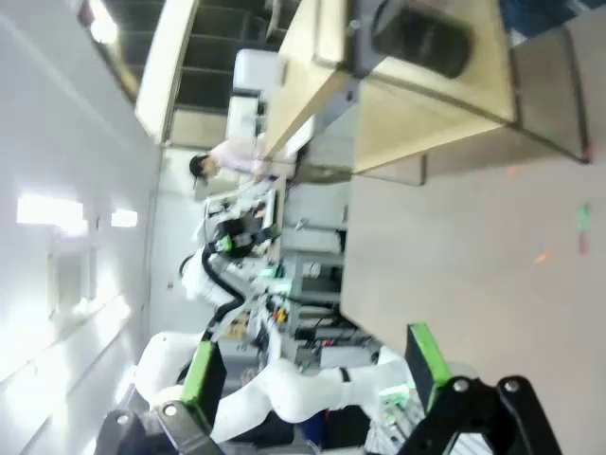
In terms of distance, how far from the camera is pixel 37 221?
6.560 feet

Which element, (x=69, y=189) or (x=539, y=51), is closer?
(x=539, y=51)

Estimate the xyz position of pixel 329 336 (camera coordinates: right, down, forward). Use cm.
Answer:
(17.8, 68.7, 224.3)

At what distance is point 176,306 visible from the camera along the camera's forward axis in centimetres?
569.2

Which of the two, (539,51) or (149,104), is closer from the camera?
(539,51)

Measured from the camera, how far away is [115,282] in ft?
12.59

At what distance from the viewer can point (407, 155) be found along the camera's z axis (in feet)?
1.53

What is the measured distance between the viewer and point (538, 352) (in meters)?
0.37

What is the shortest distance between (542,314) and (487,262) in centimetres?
13.8

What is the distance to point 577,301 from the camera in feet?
1.04

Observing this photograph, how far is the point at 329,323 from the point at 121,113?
3273 millimetres

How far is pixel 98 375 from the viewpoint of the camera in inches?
125.87

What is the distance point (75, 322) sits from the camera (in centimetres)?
269.0

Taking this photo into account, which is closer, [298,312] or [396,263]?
[396,263]

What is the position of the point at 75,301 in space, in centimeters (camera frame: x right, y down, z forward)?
(-216.4, 63.8, 268.9)

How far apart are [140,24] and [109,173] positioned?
3.09 m

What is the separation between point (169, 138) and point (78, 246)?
128.45 inches
